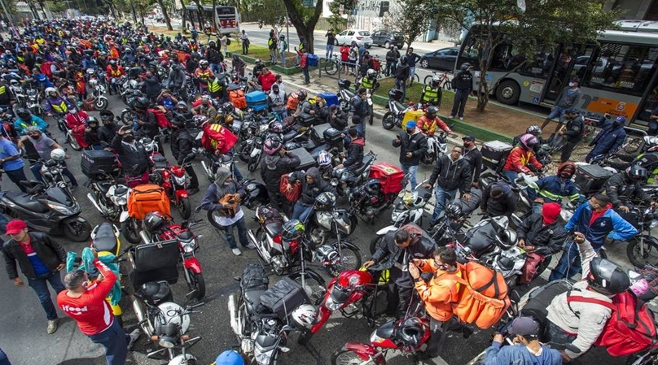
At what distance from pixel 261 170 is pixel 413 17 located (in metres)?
9.24

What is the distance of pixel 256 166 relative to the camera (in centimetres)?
994

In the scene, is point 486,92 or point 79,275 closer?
point 79,275

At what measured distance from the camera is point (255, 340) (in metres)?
3.68

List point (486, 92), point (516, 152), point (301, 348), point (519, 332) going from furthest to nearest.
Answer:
1. point (486, 92)
2. point (516, 152)
3. point (301, 348)
4. point (519, 332)

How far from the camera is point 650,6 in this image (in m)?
18.7

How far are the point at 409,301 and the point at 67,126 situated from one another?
1199 cm

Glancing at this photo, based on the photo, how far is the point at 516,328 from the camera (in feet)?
10.7

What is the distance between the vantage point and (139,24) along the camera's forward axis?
45.3 m

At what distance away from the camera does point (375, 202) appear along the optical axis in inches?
288

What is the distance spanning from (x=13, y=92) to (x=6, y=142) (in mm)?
7127

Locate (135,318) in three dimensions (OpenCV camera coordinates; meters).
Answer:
(-3.02, 2.13, 5.35)

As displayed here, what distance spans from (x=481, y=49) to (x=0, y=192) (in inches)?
563

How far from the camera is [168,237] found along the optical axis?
5682mm

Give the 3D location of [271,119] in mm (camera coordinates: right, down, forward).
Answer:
(-1890, -2070, 11215)

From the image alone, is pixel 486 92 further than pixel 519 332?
Yes

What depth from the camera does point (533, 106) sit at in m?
15.0

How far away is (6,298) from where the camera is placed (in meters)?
5.76

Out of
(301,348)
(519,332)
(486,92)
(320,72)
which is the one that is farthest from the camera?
(320,72)

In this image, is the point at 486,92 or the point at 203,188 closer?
the point at 203,188

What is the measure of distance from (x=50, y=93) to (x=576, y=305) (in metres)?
14.2

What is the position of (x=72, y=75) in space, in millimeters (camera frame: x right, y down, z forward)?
(-11438, -4785, 15341)

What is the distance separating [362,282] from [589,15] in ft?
36.2
